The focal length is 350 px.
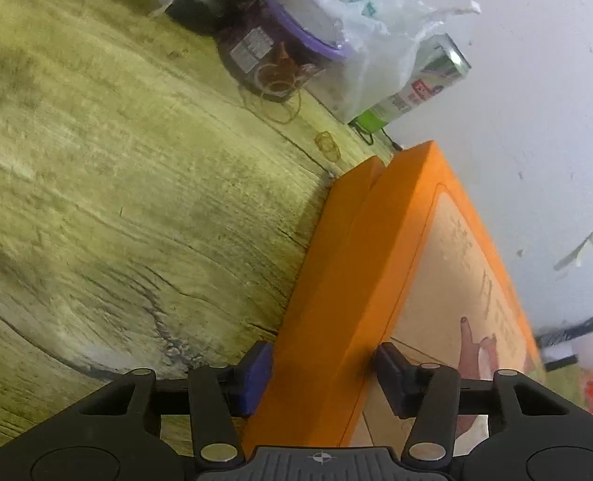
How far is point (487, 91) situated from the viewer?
406 mm

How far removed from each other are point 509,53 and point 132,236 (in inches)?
18.70

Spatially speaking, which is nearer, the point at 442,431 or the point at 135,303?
the point at 442,431

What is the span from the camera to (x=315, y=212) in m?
0.289

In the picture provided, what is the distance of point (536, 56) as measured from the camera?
13.50 inches

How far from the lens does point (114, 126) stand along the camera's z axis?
184mm

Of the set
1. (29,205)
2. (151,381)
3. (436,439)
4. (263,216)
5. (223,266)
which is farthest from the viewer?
(263,216)

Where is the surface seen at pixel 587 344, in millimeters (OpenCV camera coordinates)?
(1069, 364, 928)

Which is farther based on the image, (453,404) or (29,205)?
(29,205)

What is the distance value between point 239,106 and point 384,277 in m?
0.198

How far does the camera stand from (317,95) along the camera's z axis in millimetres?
381

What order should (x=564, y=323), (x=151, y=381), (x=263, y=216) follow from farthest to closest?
(x=564, y=323)
(x=263, y=216)
(x=151, y=381)

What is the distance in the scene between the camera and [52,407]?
0.106 metres

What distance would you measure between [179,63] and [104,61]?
0.068 meters

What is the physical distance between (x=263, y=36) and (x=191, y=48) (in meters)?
0.064

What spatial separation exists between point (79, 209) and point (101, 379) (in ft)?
0.270

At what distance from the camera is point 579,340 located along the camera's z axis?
86.7cm

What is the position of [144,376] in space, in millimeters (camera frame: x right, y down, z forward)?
(-45, 38, 90)

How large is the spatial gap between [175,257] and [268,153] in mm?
131

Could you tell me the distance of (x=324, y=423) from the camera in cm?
11.6

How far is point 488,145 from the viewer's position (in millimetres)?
475

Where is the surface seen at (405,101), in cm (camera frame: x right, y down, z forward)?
(12.7, -16.8, 38.4)
